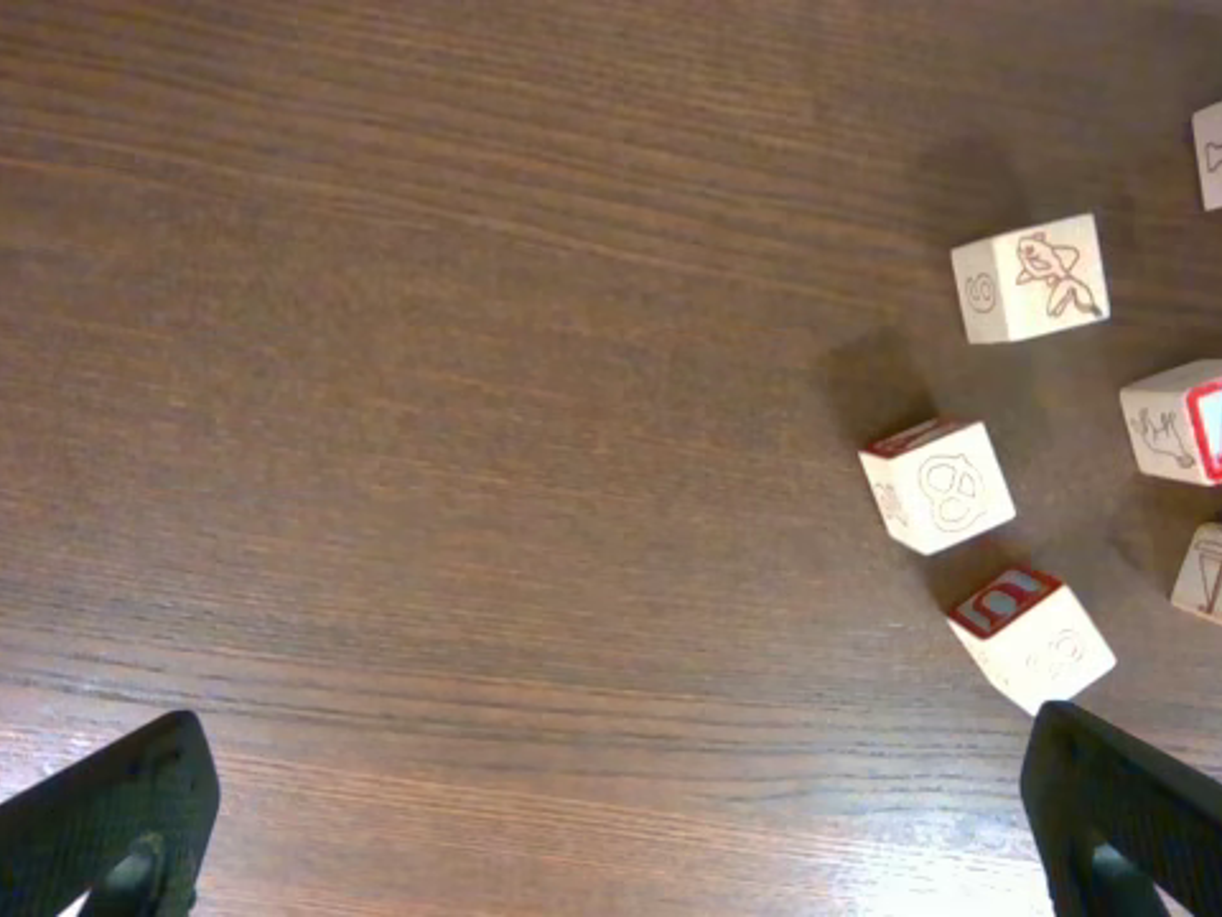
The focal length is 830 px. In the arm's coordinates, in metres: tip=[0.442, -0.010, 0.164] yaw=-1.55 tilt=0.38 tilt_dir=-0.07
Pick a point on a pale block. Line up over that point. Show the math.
Pale block: at (933, 467)
Spot straight below the gripper: (606, 525)
Gap right in the picture ~ 0.092 m
Gap up in the picture ~ 0.022 m
Picture right, in the arm's axes = (cos(yaw), sin(yaw)) = (cos(-1.55), sin(-1.55)) = (0.021, -1.000)
Picture up, in the arm's axes = (-sin(yaw), cos(yaw)) = (1.000, 0.021)
Move = gap right * picture right + gap up * picture up = 0.092 * (0.021, -1.000) + 0.022 * (1.000, 0.021) = (0.024, -0.092) m
New position = tip + move = (0.442, -0.010) + (0.024, -0.092) = (0.466, -0.102) m
Length of the move = sqrt(0.024**2 + (-0.092)**2) = 0.095 m
Already lined up (within 0.02 m)? 0.095 >= 0.02, so no
